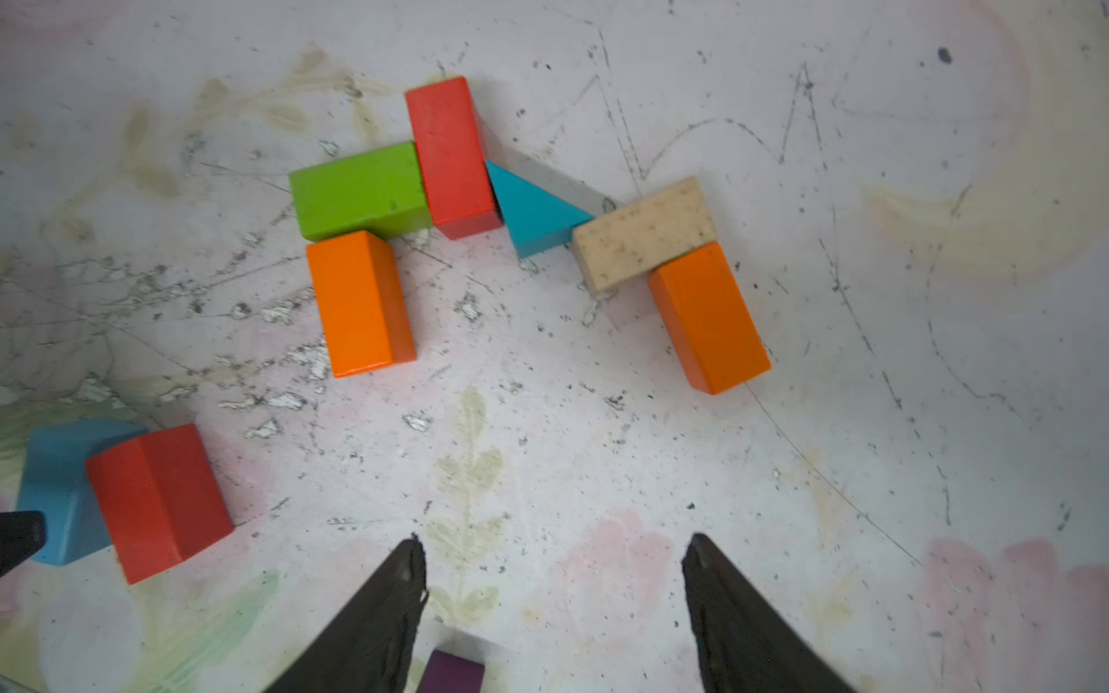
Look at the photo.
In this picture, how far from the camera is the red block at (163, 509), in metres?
0.182 metres from the camera.
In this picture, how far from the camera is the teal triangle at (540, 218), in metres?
0.177 metres from the camera.
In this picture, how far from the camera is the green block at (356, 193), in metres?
0.180 metres from the camera.
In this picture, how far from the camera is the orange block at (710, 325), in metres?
0.175 metres from the camera.
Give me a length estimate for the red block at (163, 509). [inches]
It's about 2.3 inches long.
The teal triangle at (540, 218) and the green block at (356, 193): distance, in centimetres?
~8.6 centimetres
